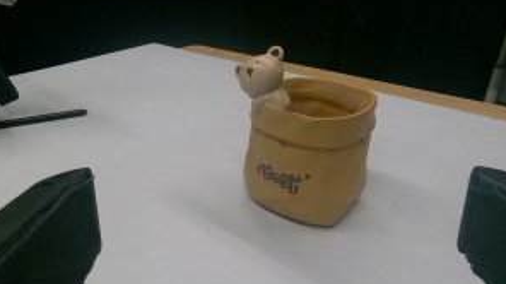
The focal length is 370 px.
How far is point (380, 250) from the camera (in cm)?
22.1
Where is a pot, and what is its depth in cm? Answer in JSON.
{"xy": [310, 154], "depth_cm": 21.7}
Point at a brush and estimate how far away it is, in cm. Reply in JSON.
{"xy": [9, 122], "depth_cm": 40.2}
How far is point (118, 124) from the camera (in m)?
0.402
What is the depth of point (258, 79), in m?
0.219
